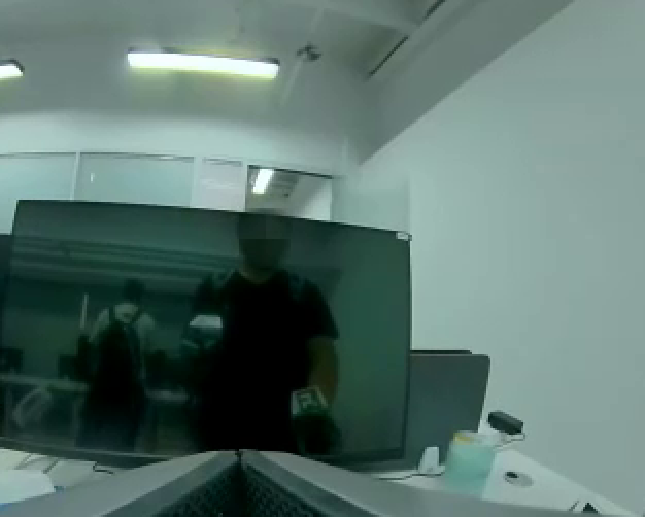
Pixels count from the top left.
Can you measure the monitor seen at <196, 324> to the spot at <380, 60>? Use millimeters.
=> 4135
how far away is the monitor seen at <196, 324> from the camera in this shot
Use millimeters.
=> 384
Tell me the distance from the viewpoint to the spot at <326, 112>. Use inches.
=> 145
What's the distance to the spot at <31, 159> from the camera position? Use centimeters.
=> 246
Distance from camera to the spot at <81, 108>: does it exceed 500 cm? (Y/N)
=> N
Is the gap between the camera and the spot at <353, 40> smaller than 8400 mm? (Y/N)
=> Y
